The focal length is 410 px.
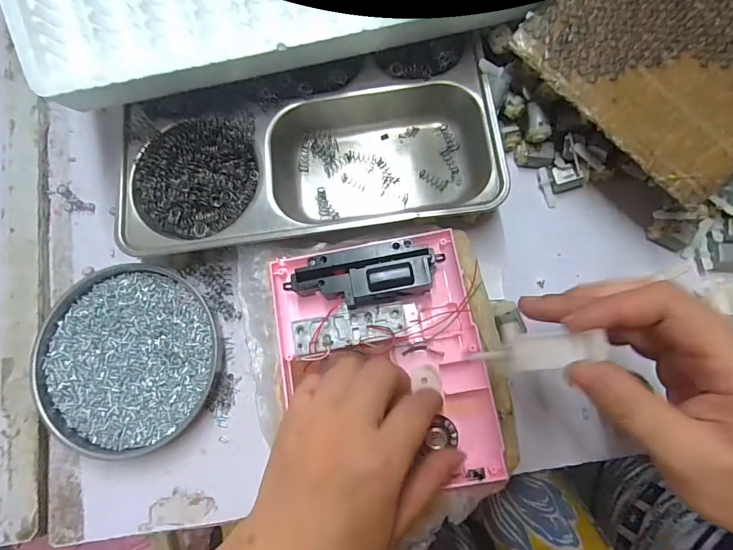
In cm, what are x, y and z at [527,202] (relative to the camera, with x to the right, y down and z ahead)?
(12.9, -5.8, 32.5)

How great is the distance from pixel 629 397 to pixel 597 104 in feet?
0.628

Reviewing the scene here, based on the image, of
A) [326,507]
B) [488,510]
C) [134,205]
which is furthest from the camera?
[488,510]

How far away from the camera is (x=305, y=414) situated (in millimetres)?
224

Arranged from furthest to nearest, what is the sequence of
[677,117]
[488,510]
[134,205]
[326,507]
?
[488,510], [134,205], [677,117], [326,507]

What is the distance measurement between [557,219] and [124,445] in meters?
0.367

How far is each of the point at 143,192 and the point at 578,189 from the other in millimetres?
336

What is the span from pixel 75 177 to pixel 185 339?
0.182 meters

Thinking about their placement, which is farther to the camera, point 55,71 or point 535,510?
point 535,510

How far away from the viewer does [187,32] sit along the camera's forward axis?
0.268 metres

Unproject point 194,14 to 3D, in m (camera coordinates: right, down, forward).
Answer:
(-0.113, -0.170, 0.267)

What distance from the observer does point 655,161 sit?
26.2 centimetres

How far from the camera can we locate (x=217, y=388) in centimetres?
31.1

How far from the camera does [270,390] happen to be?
0.273m

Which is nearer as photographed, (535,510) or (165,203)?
(165,203)

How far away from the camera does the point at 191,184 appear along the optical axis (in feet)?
1.003

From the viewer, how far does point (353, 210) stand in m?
0.323

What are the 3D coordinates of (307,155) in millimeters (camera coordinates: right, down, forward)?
(-48, -98, 332)

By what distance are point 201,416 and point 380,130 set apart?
266 mm

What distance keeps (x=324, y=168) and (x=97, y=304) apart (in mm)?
206

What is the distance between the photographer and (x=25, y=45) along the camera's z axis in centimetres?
25.1

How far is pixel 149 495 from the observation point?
11.86 inches
